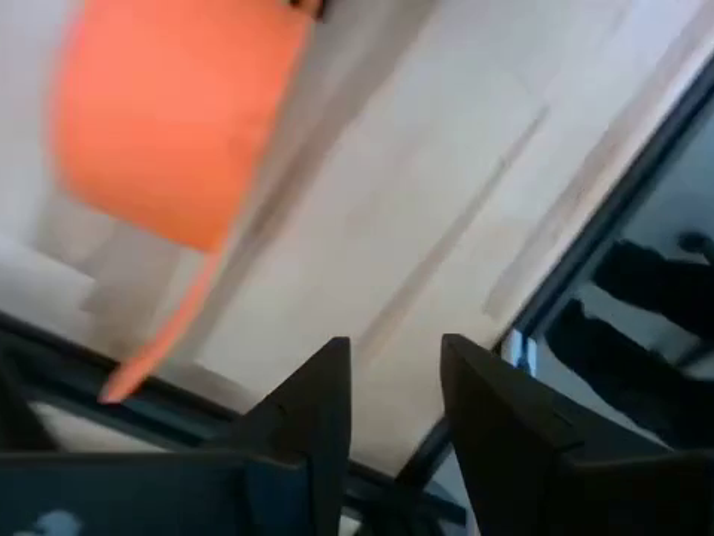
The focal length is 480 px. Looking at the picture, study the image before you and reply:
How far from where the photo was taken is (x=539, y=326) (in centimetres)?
26.2

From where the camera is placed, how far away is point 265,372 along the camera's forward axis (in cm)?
23.9

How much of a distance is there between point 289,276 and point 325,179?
0.048 meters

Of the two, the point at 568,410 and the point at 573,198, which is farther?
the point at 573,198

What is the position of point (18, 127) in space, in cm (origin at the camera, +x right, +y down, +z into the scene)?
(-12.4, -5.2, 17.4)

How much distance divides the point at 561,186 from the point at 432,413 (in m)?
0.144

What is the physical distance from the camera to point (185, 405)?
22.0cm

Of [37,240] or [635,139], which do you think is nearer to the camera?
[37,240]

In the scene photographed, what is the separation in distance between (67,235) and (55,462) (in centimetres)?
18.4

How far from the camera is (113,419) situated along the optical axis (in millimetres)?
209

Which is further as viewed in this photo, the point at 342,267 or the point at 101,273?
the point at 342,267

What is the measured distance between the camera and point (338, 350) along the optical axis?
0.097 m

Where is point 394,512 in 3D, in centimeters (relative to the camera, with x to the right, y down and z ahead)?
(1.8, 11.9, 23.2)

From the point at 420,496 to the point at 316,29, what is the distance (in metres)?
0.223

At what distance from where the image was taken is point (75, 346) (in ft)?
0.666

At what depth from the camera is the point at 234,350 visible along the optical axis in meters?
0.229

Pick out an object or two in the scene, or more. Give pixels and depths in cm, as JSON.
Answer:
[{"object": "handle", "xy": [161, 335], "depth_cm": 21.3}]

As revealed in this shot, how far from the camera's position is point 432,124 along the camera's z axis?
21.8 cm
